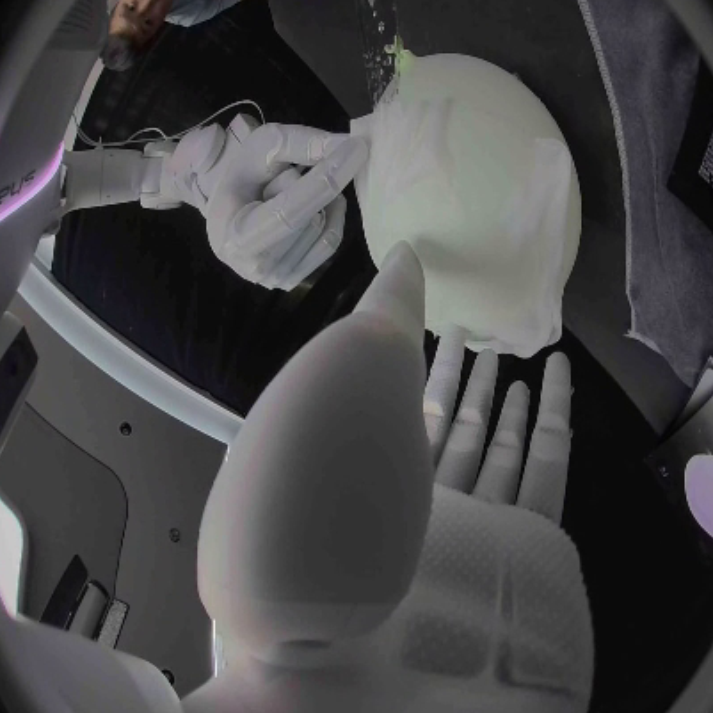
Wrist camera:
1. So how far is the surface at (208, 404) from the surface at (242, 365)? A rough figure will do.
29 cm
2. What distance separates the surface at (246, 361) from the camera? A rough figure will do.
134 cm
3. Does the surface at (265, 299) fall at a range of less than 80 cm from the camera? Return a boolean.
false
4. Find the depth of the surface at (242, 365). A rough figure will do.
135 cm
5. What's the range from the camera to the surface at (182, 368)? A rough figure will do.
120 cm
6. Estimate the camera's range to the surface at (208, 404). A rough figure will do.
129 cm
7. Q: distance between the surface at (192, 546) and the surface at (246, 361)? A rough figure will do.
86 cm
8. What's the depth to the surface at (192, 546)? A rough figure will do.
89 cm
